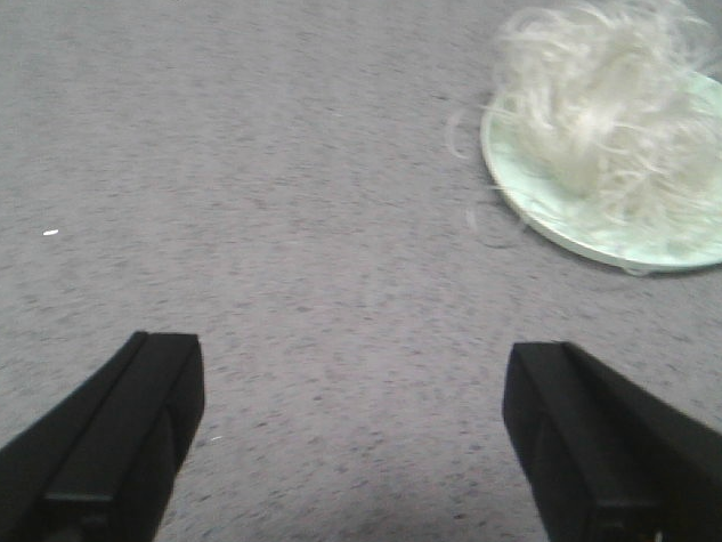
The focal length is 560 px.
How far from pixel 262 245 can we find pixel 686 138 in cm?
23.5

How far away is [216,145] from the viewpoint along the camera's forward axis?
15.04 inches

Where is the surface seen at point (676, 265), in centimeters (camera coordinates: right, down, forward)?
(16.5, -0.3, 29.6)

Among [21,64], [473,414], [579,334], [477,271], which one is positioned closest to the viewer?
[473,414]

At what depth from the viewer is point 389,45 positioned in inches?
17.36

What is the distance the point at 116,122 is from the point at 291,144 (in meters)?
0.13

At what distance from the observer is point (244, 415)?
0.907ft

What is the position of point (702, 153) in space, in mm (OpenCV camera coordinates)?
(173, -60, 284)

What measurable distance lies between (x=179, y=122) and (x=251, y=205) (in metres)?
0.10

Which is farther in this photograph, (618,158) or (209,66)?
(209,66)

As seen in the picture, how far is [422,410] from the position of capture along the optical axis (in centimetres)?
27.5

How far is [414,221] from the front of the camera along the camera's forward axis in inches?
13.36

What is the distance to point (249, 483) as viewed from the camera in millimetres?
259

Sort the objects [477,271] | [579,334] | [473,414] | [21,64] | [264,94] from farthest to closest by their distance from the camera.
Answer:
1. [21,64]
2. [264,94]
3. [477,271]
4. [579,334]
5. [473,414]

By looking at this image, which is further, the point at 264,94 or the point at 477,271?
the point at 264,94

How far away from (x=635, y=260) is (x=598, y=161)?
59 millimetres

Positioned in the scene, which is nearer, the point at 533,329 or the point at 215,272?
the point at 533,329

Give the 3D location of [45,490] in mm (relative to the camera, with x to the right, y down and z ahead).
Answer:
(-38, 27, 70)

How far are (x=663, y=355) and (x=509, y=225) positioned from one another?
10.6cm

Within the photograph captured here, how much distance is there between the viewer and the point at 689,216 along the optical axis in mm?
296

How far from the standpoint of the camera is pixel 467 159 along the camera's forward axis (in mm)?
367

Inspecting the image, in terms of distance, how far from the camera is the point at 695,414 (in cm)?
27.0

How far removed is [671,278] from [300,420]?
0.21 metres
